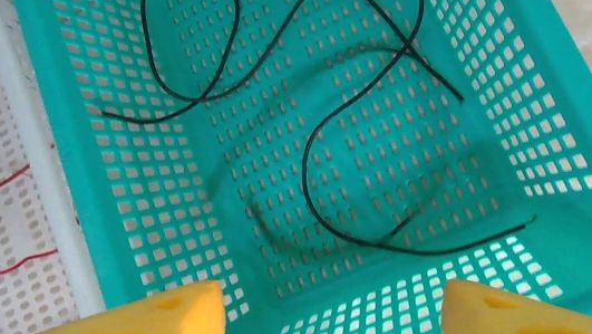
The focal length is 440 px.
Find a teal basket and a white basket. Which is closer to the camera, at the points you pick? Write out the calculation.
Teal basket: at (333, 318), depth ≈ 27.4 cm
White basket: at (23, 302), depth ≈ 35.3 cm
Depths: 27.4 < 35.3
Closer to the camera: teal basket
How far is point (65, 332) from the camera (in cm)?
6.9
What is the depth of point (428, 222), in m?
0.30
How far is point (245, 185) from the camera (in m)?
0.33
